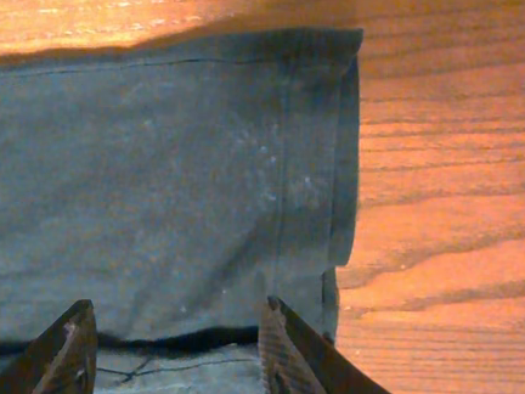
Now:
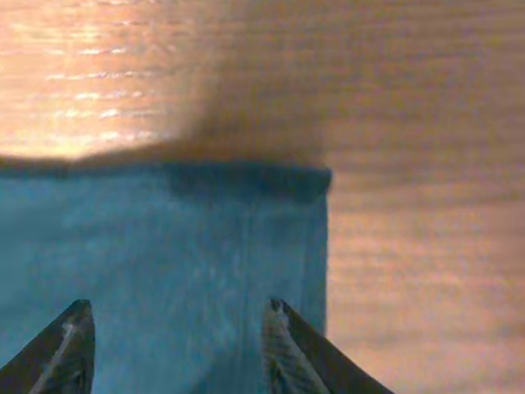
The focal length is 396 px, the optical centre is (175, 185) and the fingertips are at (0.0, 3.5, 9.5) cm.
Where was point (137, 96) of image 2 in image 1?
out of view
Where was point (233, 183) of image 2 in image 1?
[271, 51]
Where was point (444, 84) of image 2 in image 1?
out of view
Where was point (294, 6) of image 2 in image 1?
out of view
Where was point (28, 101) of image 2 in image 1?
out of view
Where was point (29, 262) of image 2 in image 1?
[93, 141]
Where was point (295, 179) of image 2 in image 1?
[327, 39]
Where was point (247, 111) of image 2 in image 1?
out of view
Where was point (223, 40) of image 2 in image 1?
out of view
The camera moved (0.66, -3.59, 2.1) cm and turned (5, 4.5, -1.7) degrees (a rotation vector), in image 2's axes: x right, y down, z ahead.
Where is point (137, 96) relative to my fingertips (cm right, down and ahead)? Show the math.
In image 1: out of view, so can't triangulate
Estimated depth ≈ 14.6 cm
Right of the camera = (x - centre x) · depth / focal length = (137 - 175) · 14.6 / 396 = -1.4 cm
Down from the camera = (y - centre y) · depth / focal length = (96 - 185) · 14.6 / 396 = -3.3 cm
From the fingertips = (right, down, depth) - fingertips = (-1.4, -3.3, 14.6) - (0.0, 3.5, 9.5) = (-1.4, -6.8, 5.1) cm
Would the fingertips close on that exact spot? no
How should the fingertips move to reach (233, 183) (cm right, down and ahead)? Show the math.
In image 1: (271, 51)
Lens distortion: small
Without the rotation = (271, 51) rotated by (-5, -4.5, 1.7) degrees = (240, 93)
Disparity in y = 93 - 183 = -90 px
Pixels from centre = 93 - 185 = -92 px
Depth = (focal length · move down - pixels from centre · move ahead) / disparity = (396 · (-3.59) - (-92) · 2.1) / (-90) = (-1421.64 - (-193.2)) / (-90) = -1228.44 / (-90) = 13.6 cm
Right of the camera = (x - centre x) · depth / focal length = (233 - 175) · 13.6 / 396 = 2.0 cm
Down from the camera = (y - centre y) · depth / focal length = (183 - 185) · 13.6 / 396 = -0.1 cm
From the fingertips = (right, down, depth) - fingertips = (2.0, -0.1, 13.6) - (0.0, 3.5, 9.5) = (2.0, -3.6, 4.1) cm
Would the fingertips close on that exact spot? no
